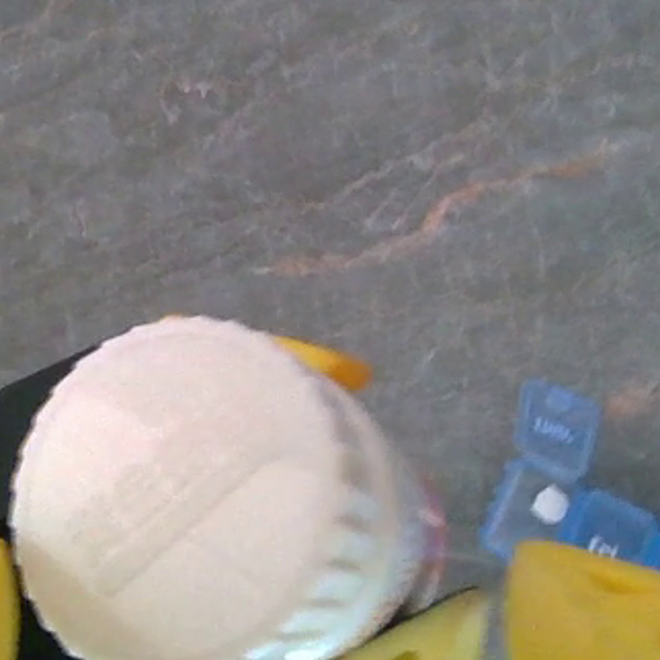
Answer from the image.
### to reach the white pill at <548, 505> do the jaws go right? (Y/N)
Y

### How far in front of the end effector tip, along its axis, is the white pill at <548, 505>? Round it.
About 0.17 metres along the axis.

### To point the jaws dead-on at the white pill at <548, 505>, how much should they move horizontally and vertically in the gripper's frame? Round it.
Go 0.11 metres right and 0.14 metres down.

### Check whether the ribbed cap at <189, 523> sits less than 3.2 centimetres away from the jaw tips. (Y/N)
Y

